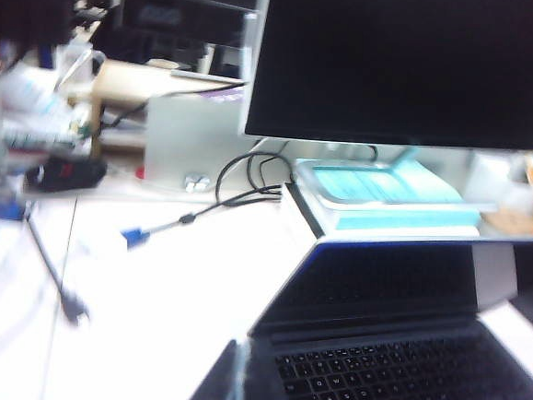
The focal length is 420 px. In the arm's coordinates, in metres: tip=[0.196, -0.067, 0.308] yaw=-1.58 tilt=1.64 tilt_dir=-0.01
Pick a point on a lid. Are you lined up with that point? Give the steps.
Lid: at (394, 278)
Going straight down, the gripper lands: below the image
Error right in the image ≈ 0.126 m
Error up in the image ≈ 0.234 m
Image right, in the arm's axes = (cos(yaw), sin(yaw)) = (cos(-1.58), sin(-1.58)) = (-0.009, -1.000)
Image up, in the arm's axes = (-sin(yaw), cos(yaw)) = (1.000, -0.009)
Move = error right · image right + error up · image up = 0.126 · (-0.009, -1.000) + 0.234 · (1.000, -0.009) = (0.233, -0.128) m
Goal = tip + move = (0.196, -0.067) + (0.233, -0.128) = (0.429, -0.195) m
Length of the move = √(0.233² + (-0.128)²) = 0.266 m
Lined up (within 0.02 m)? 0.266 ≥ 0.02, so no
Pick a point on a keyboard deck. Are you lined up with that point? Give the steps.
Keyboard deck: at (403, 370)
Going straight down, the gripper lands: below the image
Error right in the image ≈ 0.174 m
Error up in the image ≈ 0.258 m
Image right, in the arm's axes = (cos(yaw), sin(yaw)) = (cos(-1.58), sin(-1.58)) = (-0.009, -1.000)
Image up, in the arm's axes = (-sin(yaw), cos(yaw)) = (1.000, -0.009)
Move = error right · image right + error up · image up = 0.174 · (-0.009, -1.000) + 0.258 · (1.000, -0.009) = (0.256, -0.176) m
Goal = tip + move = (0.196, -0.067) + (0.256, -0.176) = (0.452, -0.243) m
Length of the move = √(0.256² + (-0.176)²) = 0.311 m
Lined up (within 0.02 m)? 0.311 ≥ 0.02, so no
